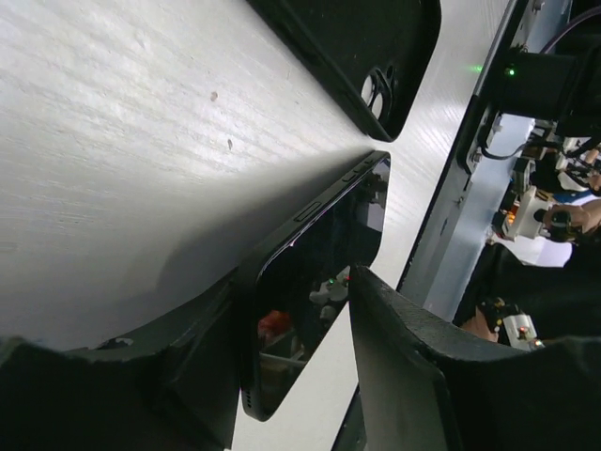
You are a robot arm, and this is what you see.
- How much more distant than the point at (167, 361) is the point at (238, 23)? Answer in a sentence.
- The point at (238, 23) sits deeper in the scene than the point at (167, 361), by 4 centimeters.
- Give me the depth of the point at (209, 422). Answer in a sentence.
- From where the picture was taken, the point at (209, 422) is about 9 centimeters away.
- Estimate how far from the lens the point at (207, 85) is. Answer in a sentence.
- Along the camera's viewing axis, the point at (207, 85) is 10 centimeters out.
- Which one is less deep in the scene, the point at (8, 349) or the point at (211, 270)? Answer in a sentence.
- Depth-wise, of the point at (8, 349) and the point at (211, 270), the nearer is the point at (8, 349).
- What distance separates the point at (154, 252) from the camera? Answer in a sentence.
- Seen from the camera, the point at (154, 252) lies at a depth of 11 centimeters.
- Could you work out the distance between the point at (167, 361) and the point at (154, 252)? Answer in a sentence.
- Taking depth into account, the point at (167, 361) and the point at (154, 252) are 5 centimeters apart.
